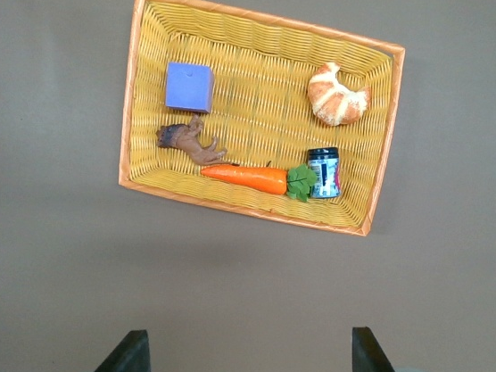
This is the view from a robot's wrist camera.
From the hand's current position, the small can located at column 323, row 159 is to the right.
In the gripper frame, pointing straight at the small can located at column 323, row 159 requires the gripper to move up.
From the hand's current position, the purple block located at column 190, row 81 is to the left.
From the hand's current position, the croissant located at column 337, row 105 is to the right.
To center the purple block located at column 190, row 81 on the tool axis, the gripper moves 10.9 cm to the left and 20.3 cm up.
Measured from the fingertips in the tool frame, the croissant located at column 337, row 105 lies 10.9 cm to the right, 17.1 cm up and 37.8 cm forward.
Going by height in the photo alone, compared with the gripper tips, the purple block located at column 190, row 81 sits higher.
